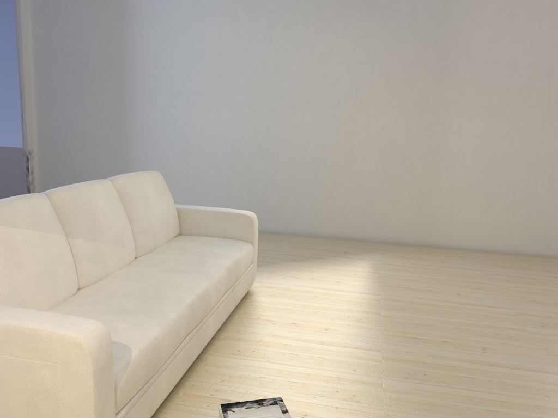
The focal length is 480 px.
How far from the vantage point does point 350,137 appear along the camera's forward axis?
16.3 feet

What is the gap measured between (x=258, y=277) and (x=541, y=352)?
198 centimetres

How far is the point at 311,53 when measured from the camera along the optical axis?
4.91 metres

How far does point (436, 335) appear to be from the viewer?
2.90 m

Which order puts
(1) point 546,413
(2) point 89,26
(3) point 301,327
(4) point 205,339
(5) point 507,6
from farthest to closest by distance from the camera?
(2) point 89,26, (5) point 507,6, (3) point 301,327, (4) point 205,339, (1) point 546,413

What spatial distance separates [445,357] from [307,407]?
3.07 feet

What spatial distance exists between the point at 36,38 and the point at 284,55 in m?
2.87

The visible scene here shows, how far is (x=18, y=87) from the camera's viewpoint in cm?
541

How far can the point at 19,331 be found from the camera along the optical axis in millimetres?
1522

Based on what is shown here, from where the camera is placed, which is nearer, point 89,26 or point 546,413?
point 546,413

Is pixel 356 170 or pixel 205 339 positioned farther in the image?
pixel 356 170

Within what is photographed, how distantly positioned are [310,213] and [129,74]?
2.51 metres

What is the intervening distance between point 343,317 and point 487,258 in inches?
87.3

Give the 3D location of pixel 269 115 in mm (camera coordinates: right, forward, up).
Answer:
(-101, 5106, 993)

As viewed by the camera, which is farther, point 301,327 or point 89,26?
point 89,26

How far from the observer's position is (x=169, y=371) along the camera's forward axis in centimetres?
210

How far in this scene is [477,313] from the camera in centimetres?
327

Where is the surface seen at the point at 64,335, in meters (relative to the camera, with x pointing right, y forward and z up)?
(-0.66, 1.50, -0.39)

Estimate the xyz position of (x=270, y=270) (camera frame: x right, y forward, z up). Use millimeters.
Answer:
(-74, 3998, -512)

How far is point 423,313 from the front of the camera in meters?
3.23

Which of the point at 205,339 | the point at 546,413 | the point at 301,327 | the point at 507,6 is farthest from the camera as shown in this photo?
the point at 507,6

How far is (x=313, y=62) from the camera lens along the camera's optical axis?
16.1ft

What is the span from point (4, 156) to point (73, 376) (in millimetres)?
4591
